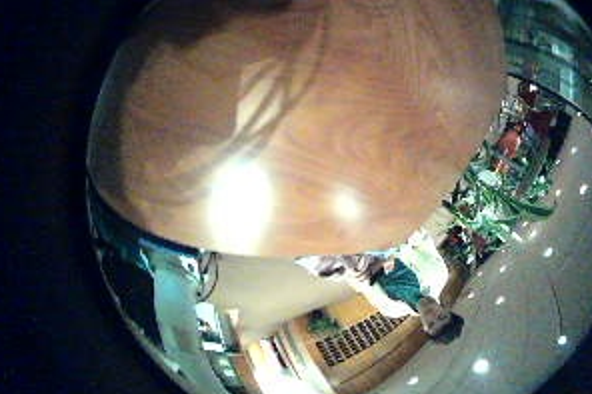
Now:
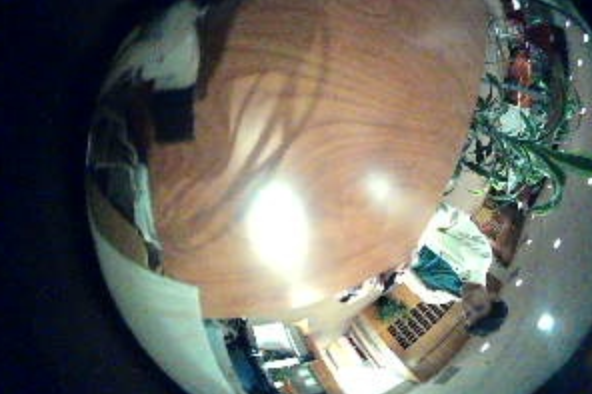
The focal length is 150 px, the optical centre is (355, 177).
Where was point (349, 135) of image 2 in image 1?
[445, 139]
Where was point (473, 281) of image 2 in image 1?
[431, 295]
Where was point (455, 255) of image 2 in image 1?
[421, 269]
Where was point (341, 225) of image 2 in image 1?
[417, 183]
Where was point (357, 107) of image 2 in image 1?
[452, 130]
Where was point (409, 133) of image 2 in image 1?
[455, 151]
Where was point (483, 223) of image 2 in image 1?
hidden
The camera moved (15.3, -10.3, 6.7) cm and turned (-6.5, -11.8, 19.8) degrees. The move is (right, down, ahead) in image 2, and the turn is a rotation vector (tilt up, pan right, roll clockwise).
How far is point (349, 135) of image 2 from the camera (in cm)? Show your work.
Match in image 1: (445, 139)
Lens distortion: too large to triangulate
Depth: about 10.3 cm
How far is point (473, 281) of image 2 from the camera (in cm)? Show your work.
Match in image 1: (431, 295)
Lens distortion: too large to triangulate
Depth: about 48.5 cm
